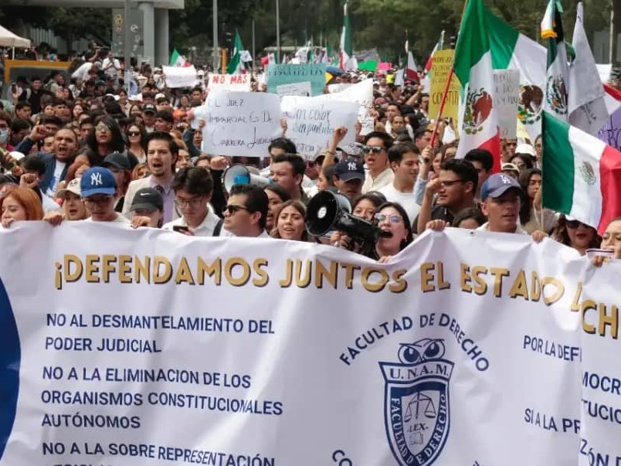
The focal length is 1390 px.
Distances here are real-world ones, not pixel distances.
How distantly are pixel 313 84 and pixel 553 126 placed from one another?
30.8ft

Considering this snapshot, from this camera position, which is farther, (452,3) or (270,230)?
(452,3)

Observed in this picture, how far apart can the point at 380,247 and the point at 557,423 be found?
65.4 inches

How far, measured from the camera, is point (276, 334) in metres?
5.60

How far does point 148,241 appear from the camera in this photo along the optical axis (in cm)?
578

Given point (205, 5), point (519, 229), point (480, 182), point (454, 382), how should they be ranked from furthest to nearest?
1. point (205, 5)
2. point (480, 182)
3. point (519, 229)
4. point (454, 382)

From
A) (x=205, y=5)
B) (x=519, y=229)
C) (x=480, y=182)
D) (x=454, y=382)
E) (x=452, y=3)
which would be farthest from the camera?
(x=205, y=5)

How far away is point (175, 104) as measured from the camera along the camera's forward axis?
32.9m

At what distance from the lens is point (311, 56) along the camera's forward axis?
155 ft

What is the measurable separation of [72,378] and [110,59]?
3440 cm

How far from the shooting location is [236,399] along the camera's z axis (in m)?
5.60

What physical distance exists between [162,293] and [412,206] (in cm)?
354

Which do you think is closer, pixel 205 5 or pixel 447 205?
pixel 447 205

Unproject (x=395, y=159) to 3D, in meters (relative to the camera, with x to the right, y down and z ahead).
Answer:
(0.58, -0.50, 9.47)

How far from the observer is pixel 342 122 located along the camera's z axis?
1211cm

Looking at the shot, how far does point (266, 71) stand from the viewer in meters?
16.4

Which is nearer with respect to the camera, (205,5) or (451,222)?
(451,222)

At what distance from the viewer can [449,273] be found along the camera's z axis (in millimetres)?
5596

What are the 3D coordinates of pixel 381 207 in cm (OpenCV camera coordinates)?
(35, -13, 687)

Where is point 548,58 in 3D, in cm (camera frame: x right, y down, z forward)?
(141, -103, 822)

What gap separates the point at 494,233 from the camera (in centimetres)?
549

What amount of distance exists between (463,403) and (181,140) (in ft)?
28.6

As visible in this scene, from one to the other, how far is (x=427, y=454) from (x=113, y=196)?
2.38m
